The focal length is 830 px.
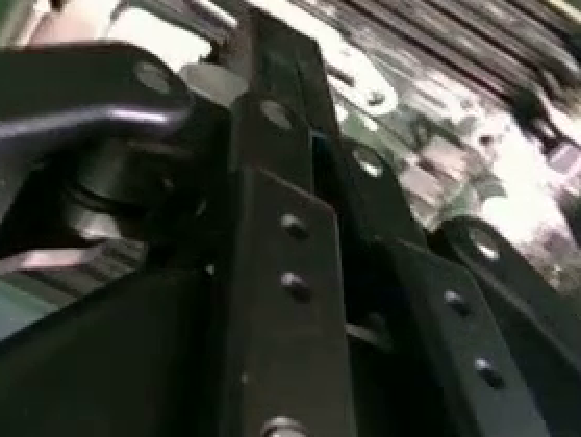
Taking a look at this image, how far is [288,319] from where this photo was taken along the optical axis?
7.9cm

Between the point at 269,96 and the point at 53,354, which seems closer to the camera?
the point at 53,354

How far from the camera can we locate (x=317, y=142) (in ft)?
0.405

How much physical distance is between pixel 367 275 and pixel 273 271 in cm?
2.2

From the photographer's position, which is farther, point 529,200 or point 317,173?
point 529,200

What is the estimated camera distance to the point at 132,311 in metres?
0.080

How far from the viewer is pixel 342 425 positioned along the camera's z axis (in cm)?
7.2

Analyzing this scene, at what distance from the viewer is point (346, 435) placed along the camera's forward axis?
71 mm

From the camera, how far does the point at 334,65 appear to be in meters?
0.201

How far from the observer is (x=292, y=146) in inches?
4.42

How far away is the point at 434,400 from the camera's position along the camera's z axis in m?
0.083

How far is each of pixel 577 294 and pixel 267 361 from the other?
7.91 inches

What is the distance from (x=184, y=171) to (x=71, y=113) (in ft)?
0.063

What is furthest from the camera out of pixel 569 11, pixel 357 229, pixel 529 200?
pixel 529 200

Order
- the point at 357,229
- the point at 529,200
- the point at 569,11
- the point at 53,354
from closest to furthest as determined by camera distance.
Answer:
the point at 53,354
the point at 357,229
the point at 569,11
the point at 529,200

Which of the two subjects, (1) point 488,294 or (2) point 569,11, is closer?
(1) point 488,294

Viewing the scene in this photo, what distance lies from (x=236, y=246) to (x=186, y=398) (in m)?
0.017

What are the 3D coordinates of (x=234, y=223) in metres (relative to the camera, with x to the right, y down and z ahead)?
(-0.006, 0.000, 0.089)

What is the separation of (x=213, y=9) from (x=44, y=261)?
0.100 meters

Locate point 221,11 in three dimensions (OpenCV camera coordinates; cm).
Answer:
(-1.6, -4.9, 19.0)

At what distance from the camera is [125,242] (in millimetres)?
110

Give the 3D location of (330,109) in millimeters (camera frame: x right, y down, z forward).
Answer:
(6, -18, 133)
